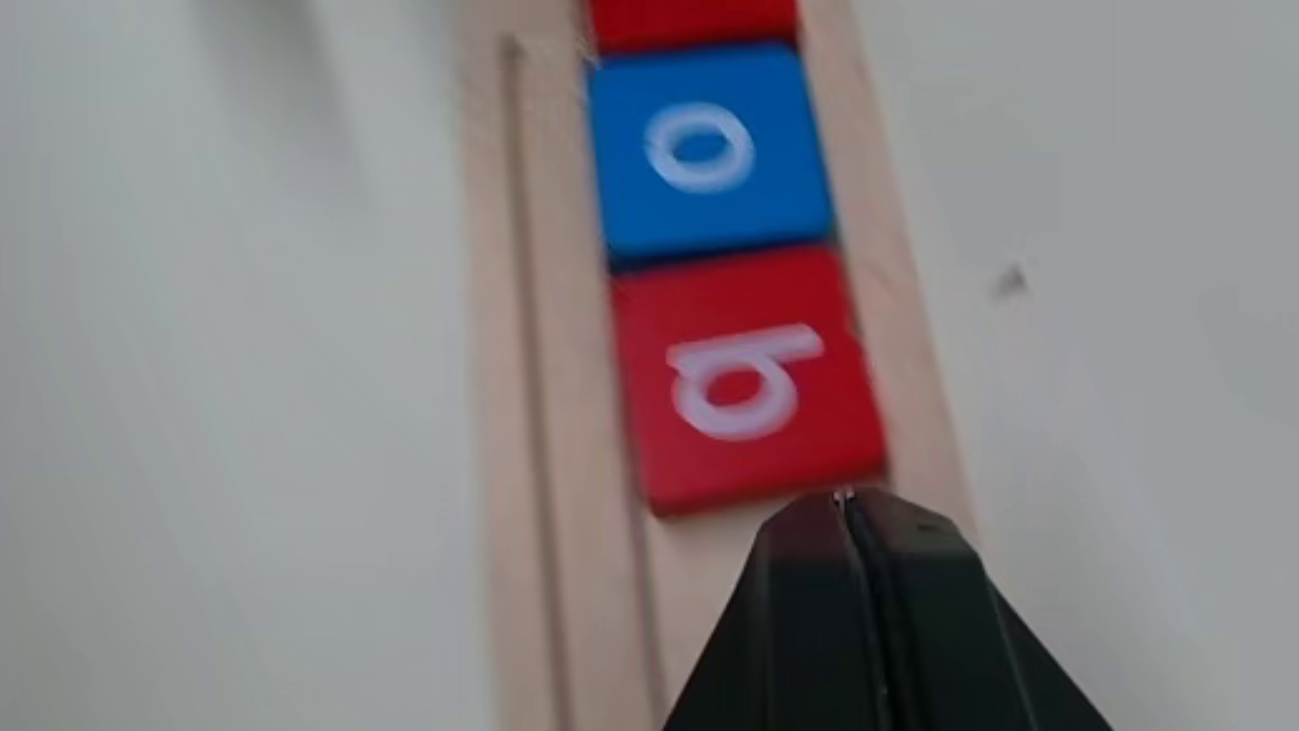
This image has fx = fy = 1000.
Query: will need to grip the small blue tile, how wide is it
No need to be exact. Tell me briefly.
Result: roughly 34 millimeters
